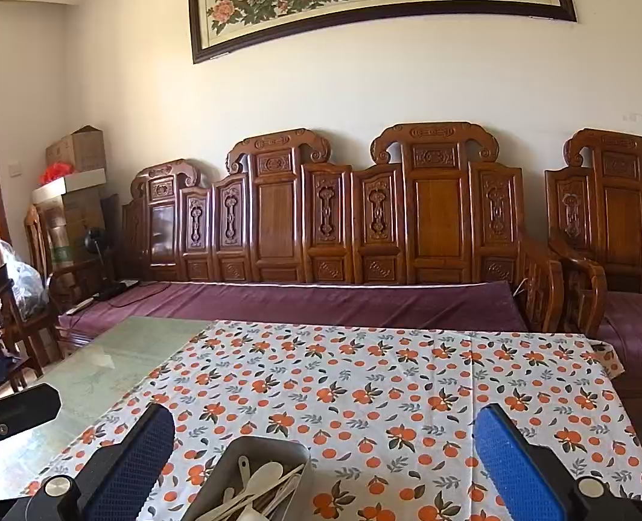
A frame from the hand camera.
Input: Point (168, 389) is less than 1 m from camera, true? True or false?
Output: true
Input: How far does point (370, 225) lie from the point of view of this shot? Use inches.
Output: 60.2 in
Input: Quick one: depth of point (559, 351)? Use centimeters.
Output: 67.3 cm
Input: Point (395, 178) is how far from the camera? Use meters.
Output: 1.482 m
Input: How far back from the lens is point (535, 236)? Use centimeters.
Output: 137.0 cm
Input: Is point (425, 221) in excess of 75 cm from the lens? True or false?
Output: true
